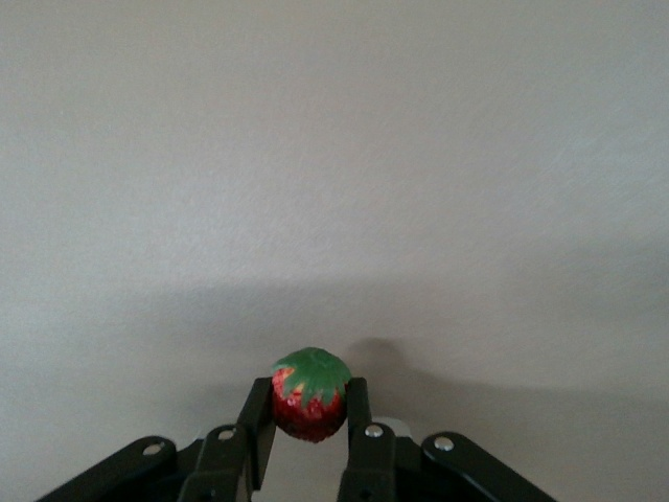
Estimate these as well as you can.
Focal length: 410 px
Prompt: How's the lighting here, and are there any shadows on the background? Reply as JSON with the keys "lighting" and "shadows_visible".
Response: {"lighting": "dim and soft", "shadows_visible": true}

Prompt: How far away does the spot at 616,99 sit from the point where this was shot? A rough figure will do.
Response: Around 15 cm.

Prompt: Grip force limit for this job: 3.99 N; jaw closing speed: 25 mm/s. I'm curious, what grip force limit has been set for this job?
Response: The grip force limit is set to 3.99 N.

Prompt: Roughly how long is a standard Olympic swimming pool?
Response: A standard Olympic swimming pool is 50 metres long.

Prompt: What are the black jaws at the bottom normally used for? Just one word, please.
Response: Gripping

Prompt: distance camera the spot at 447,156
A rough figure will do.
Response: It's roughly 17 cm from the lens.

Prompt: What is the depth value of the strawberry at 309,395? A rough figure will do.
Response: The depth is 14 cm.

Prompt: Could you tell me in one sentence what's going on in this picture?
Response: A black two-fingered gripper is holding a red strawberry with a green top in front of a plain, pale grey surface.

